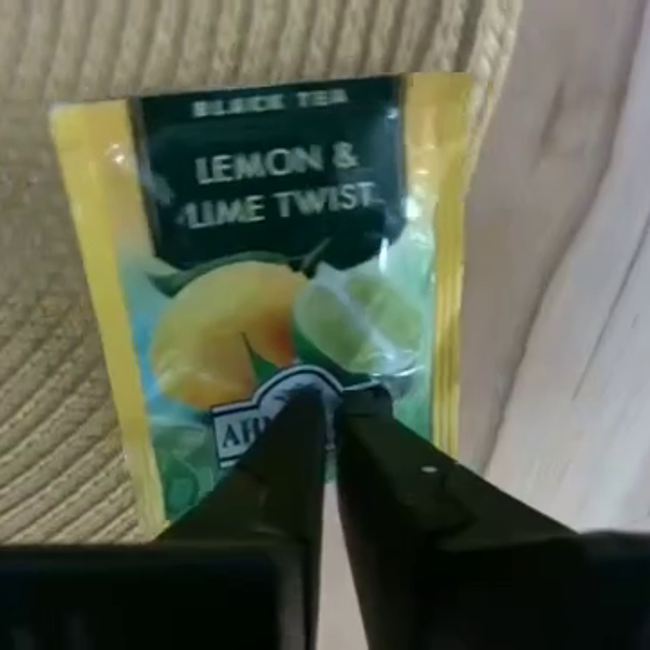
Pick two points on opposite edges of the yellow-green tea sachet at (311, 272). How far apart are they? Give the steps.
Actual size ≈ 6.4 cm
Opposite edges: (99, 320), (463, 238)
Apparent size = √((463 - 99)² + (320 - 238)²) = 373 px
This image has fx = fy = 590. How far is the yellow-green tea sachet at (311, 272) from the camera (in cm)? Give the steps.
Distance from the camera = focal length × actual size / apparent size = 590 × 6.4 / 373 = 10.1 cm
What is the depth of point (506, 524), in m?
0.060
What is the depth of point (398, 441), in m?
0.082
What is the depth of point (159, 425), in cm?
10.3
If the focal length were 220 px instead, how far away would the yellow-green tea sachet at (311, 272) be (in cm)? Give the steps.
Distance from the camera = focal length × actual size / apparent size = 220 × 6.4 / 373 = 3.8 cm
